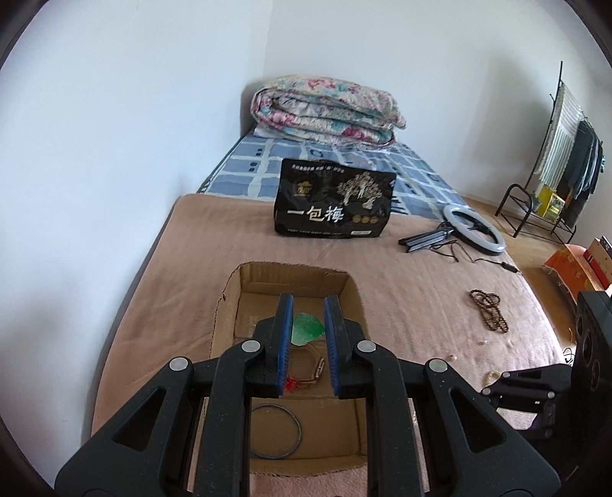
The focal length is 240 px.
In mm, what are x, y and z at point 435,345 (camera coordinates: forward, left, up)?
(315, -207, -168)

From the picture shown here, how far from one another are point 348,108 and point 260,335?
108.9 centimetres

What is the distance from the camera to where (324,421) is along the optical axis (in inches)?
8.41

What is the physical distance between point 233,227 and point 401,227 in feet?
1.300

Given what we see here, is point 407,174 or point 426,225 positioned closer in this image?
point 426,225

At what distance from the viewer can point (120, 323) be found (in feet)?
0.821

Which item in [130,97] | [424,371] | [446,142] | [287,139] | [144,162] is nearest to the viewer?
[424,371]

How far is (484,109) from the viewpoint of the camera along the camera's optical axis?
124.5 centimetres

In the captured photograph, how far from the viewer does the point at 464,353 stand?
0.301m

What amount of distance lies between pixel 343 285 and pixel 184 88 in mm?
523

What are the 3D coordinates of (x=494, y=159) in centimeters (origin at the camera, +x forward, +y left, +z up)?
(150.0, -165.3, 72.6)

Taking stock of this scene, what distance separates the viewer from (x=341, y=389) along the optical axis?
0.213ft

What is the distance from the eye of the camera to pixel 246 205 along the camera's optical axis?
51.9 cm

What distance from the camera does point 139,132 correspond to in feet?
0.936

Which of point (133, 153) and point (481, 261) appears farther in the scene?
point (481, 261)

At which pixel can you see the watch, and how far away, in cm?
(316, 369), 26.0 cm

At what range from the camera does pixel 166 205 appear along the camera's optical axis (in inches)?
17.18

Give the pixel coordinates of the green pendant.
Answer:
[306,331]

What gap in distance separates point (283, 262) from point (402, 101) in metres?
1.496
